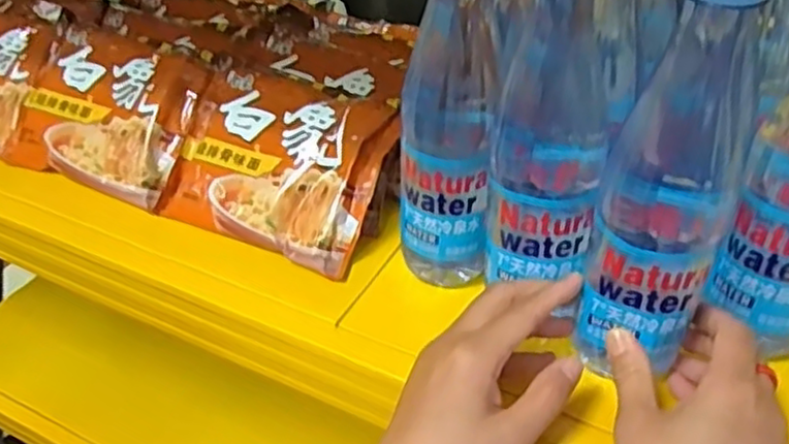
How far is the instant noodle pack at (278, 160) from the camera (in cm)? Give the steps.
Endpoints: (190, 132), (371, 201)
Real span ~ 14.2 cm
Span in the image = sqrt((371 - 190)**2 + (201 - 132)**2) = 194 px
Focal length ~ 720 px
Depth = focal length * real span / span in the image = 720 * 14.2 / 194 = 52.7 cm
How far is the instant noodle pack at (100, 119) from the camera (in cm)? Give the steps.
Endpoints: (33, 84), (185, 137)
Real span ~ 13.1 cm
Span in the image = sqrt((185 - 33)**2 + (137 - 84)**2) = 161 px
Depth = focal length * real span / span in the image = 720 * 13.1 / 161 = 58.6 cm
